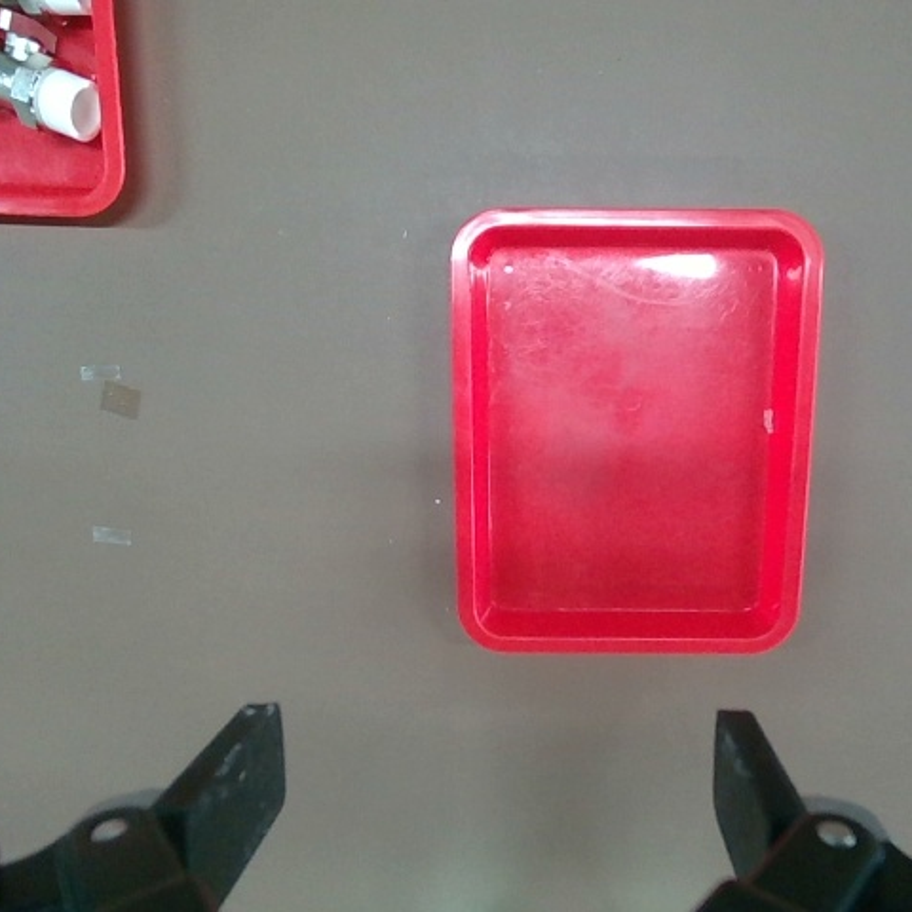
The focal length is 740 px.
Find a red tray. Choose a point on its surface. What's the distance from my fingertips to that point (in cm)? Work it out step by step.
Where the fingertips would meet: pixel (507, 726), depth ~ 16.4 cm
Red tray: pixel (637, 346), depth ~ 55.5 cm
Forward = object depth - fingertip depth = 55.5 - 16.4 = 39.1 cm
Right of the fingertips ~ 7.2 cm
Down from the fingertips ~ -14.4 cm
Straight-line distance = sqrt(forward**2 + right**2 + down**2) = sqrt(39.1**2 + 7.2**2 + (-14.4)**2) = 42.3 cm
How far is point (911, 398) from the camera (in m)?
0.56
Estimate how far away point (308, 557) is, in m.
0.59
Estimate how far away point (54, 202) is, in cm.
52.0
